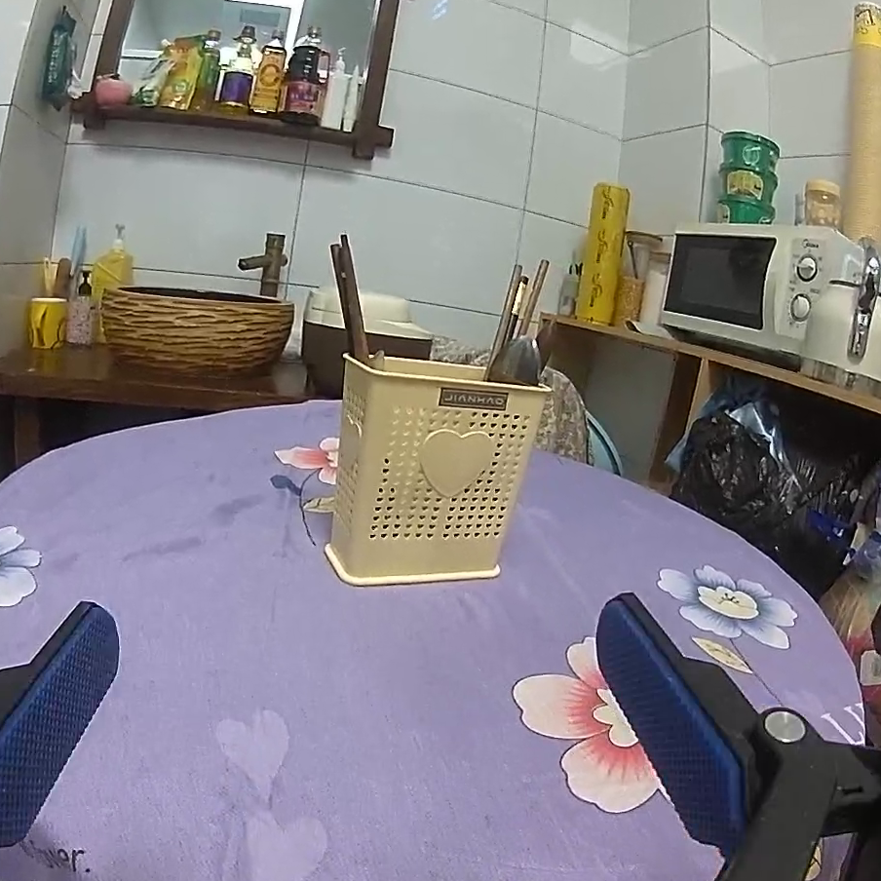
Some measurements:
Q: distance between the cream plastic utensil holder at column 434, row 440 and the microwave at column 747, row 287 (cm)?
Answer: 95.3cm
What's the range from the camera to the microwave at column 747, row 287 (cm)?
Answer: 96.5cm
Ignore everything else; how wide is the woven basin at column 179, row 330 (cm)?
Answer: 14.4cm
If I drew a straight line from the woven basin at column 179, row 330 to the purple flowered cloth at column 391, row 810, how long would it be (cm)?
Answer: 89.0cm
